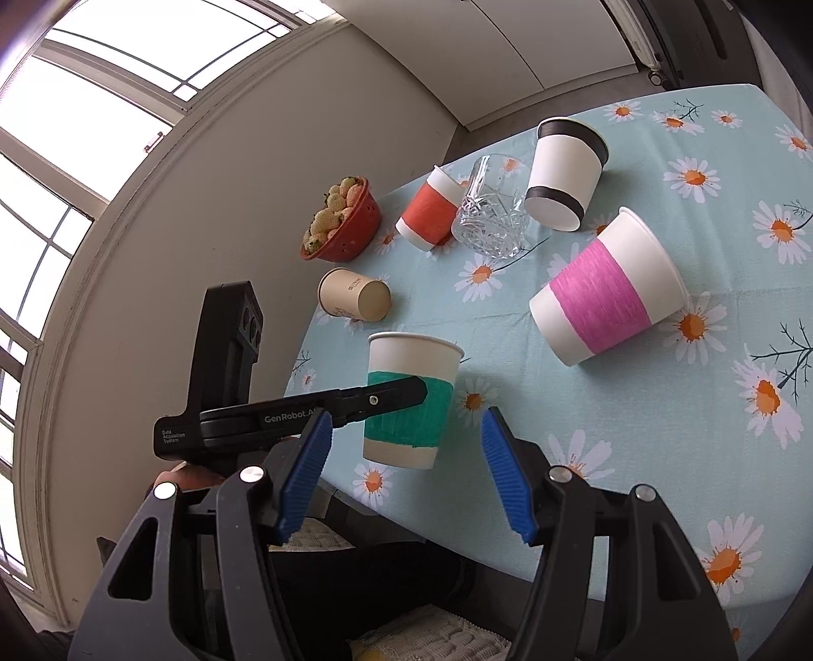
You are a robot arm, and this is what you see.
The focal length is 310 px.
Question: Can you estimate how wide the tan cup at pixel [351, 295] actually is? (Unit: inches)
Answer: 2.2 inches

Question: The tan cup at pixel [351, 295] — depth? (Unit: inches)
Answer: 14.8 inches

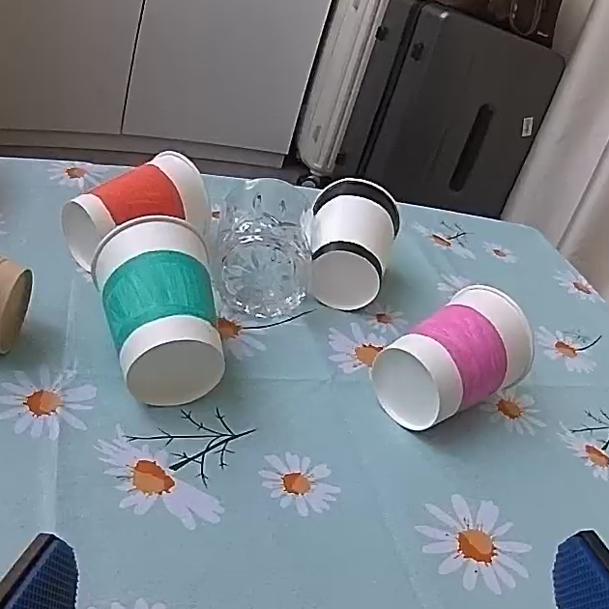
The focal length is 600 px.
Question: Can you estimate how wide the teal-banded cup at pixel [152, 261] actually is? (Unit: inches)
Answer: 2.4 inches

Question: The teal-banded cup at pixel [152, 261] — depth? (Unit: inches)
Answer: 12.5 inches

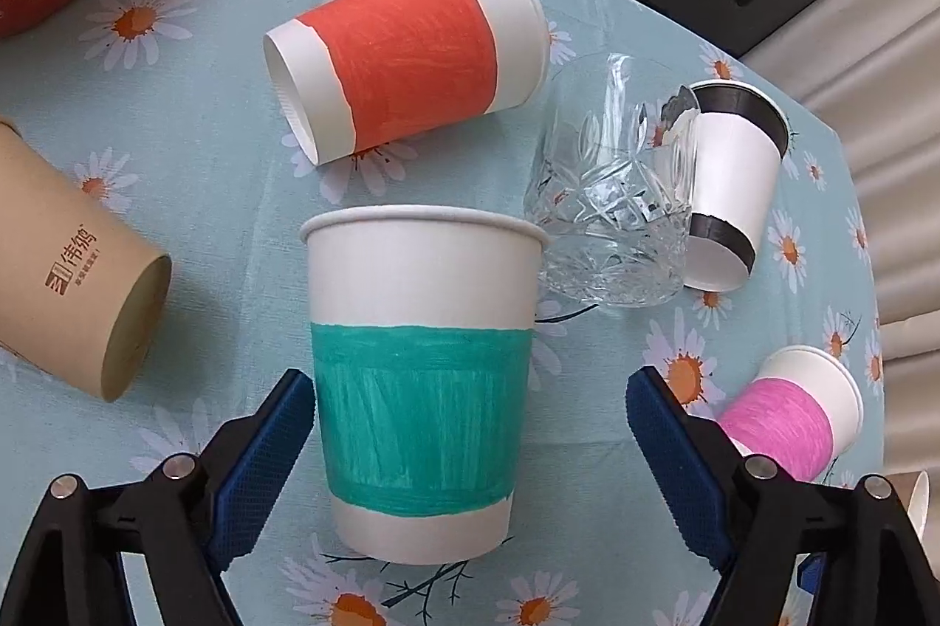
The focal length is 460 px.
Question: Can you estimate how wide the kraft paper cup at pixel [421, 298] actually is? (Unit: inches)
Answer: 2.2 inches

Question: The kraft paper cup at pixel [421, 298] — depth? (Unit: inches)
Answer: 4.1 inches

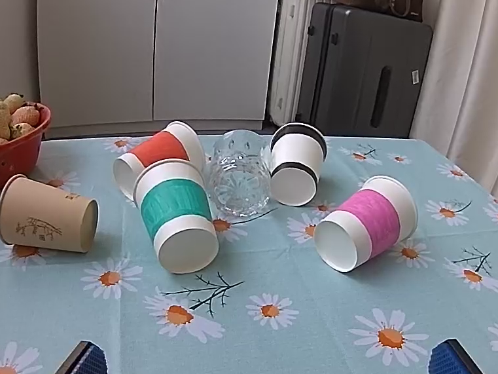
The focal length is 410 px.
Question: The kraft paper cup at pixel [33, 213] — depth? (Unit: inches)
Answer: 12.8 inches

